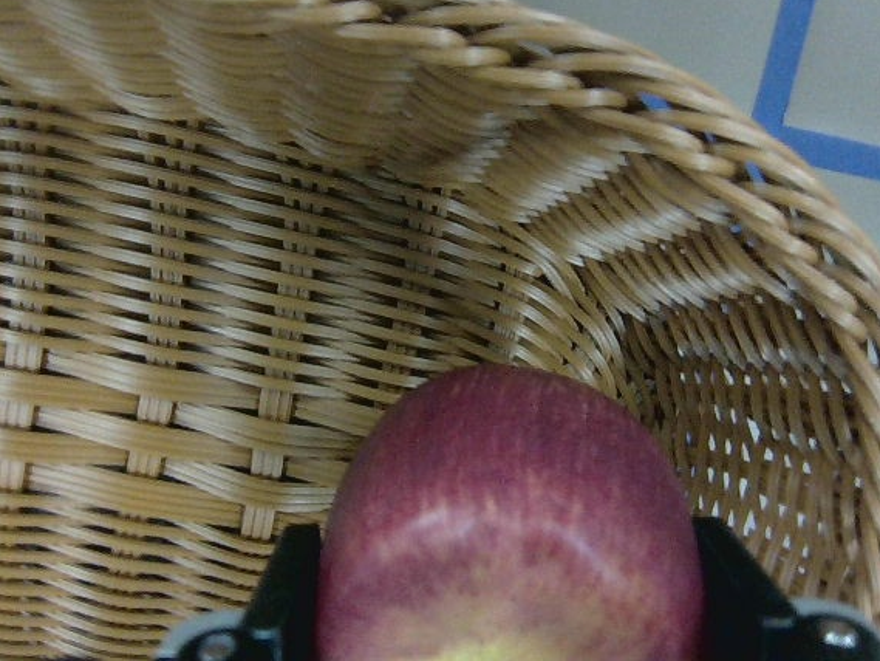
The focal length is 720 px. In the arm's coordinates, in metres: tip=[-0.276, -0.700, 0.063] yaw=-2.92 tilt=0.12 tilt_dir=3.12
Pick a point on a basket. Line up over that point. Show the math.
Basket: pixel (280, 174)
Where the gripper would land: (465, 460)
Offset right in the picture: about -0.048 m
Offset up in the picture: about 0.085 m
Picture right, in the arm's axes = (cos(yaw), sin(yaw)) = (cos(-2.92), sin(-2.92)) = (-0.976, -0.220)
Picture up, in the arm's axes = (-sin(yaw), cos(yaw)) = (0.220, -0.976)
Move = offset right * picture right + offset up * picture up = -0.048 * (-0.976, -0.220) + 0.085 * (0.220, -0.976) = (0.066, -0.072) m
New position = tip + move = (-0.276, -0.700) + (0.066, -0.072) = (-0.210, -0.772) m
Distance to move = sqrt(0.066^2 + (-0.072)^2) = 0.098 m
Lined up to begin with (within 0.02 m)? 0.098 >= 0.02, so no
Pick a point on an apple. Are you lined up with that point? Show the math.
Apple: pixel (511, 520)
Where the gripper would land: (465, 460)
Offset right in the picture: about -0.005 m, ignoring height (the point only appears right of the landing spot because of the viewpoint)
Offset up in the picture: about 0.027 m, ignoring height (the point only appears below the landing spot because of the viewpoint)
Picture right, in the arm's axes = (cos(yaw), sin(yaw)) = (cos(-2.92), sin(-2.92)) = (-0.976, -0.220)
Picture up, in the arm's axes = (-sin(yaw), cos(yaw)) = (0.220, -0.976)
Move = offset right * picture right + offset up * picture up = -0.005 * (-0.976, -0.220) + 0.027 * (0.220, -0.976) = (0.011, -0.025) m
New position = tip + move = (-0.276, -0.700) + (0.011, -0.025) = (-0.265, -0.725) m
Distance to move = sqrt(0.011^2 + (-0.025)^2) = 0.027 m
Lined up (within 0.02 m)? 0.027 >= 0.02, so no
